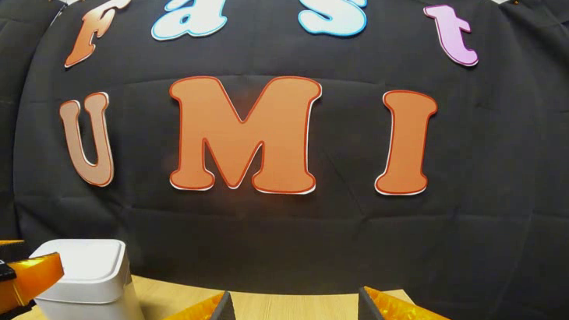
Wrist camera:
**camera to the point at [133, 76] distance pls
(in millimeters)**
About 562 millimeters.

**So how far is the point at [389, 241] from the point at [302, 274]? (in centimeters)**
About 26 centimeters.

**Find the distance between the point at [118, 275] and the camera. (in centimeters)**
About 28 centimeters.

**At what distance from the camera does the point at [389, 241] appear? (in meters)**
About 0.58 meters.

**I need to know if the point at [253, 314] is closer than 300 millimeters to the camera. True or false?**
False.

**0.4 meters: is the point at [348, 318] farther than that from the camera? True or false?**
True.

